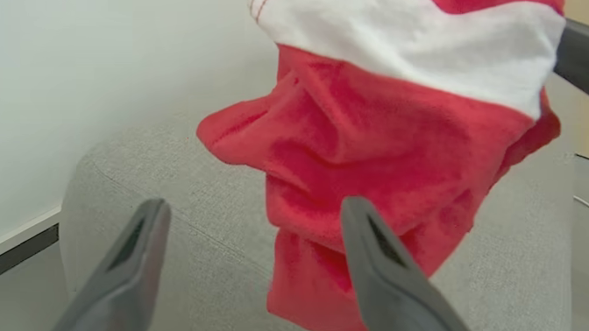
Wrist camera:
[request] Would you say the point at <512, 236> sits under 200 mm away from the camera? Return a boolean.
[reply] False
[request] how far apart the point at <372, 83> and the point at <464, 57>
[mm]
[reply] 33 mm
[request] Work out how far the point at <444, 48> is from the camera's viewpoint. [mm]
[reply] 161 mm
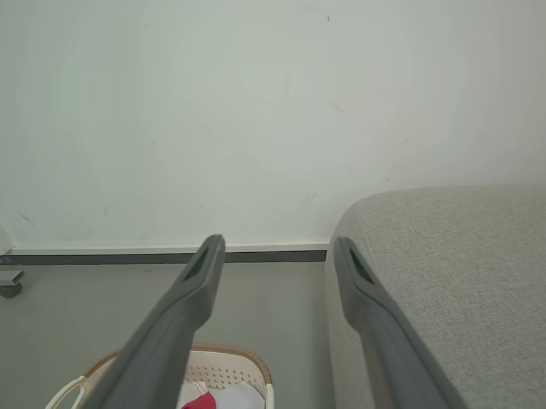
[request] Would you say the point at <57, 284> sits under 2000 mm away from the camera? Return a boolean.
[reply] True
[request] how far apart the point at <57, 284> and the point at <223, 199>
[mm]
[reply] 586 mm
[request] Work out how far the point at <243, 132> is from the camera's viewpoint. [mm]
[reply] 657 mm
